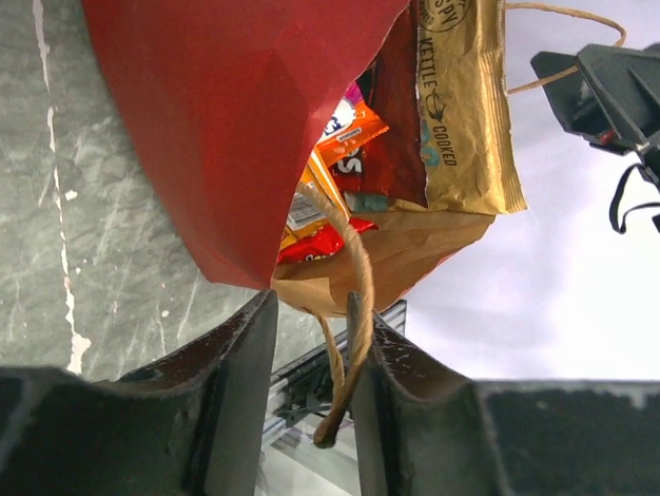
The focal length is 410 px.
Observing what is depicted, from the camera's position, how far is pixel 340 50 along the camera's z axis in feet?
0.537

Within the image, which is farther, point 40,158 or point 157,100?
point 40,158

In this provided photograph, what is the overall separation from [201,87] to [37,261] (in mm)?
208

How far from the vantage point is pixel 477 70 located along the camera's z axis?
0.291 metres

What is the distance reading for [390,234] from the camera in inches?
14.85

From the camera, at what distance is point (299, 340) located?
0.598 metres

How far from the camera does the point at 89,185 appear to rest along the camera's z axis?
0.323 metres

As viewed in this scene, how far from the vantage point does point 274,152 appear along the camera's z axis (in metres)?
0.167

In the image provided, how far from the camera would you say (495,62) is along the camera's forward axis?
285 mm

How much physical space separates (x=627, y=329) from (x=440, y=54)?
604mm

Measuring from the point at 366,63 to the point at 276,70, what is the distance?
3.6 centimetres

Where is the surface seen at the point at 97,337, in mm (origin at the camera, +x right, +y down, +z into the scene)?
(-199, 76, 349)

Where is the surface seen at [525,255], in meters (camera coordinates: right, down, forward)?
(0.348, 0.014, 0.733)

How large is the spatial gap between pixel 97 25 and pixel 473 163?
0.963ft

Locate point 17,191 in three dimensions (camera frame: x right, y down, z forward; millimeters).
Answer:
(-219, -39, 284)

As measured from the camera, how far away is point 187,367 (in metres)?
0.073

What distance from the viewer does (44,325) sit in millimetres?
314

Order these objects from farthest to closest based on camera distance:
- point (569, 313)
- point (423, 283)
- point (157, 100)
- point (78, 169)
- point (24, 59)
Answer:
point (423, 283), point (569, 313), point (78, 169), point (24, 59), point (157, 100)

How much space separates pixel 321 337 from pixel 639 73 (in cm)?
49.6

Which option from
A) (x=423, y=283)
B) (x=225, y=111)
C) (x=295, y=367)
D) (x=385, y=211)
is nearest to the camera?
(x=225, y=111)

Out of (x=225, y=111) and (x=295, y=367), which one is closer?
(x=225, y=111)

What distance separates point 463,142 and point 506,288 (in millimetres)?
513

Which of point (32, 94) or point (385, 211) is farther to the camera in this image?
point (385, 211)
